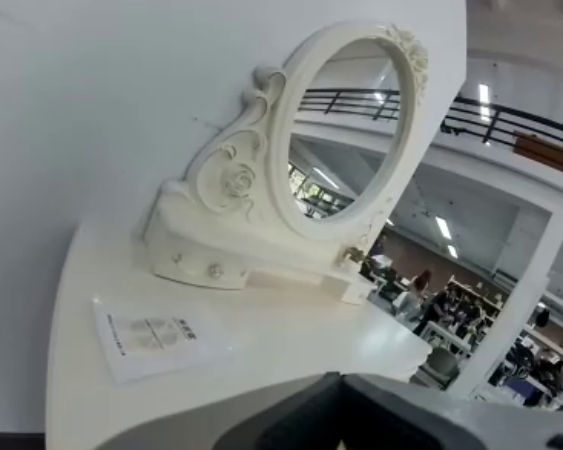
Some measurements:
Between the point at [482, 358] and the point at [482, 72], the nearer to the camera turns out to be the point at [482, 358].
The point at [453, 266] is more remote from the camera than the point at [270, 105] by 395 cm.
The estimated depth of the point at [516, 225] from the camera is 220 cm.
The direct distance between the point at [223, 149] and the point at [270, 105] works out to 13 cm.
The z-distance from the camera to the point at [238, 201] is 51 cm.
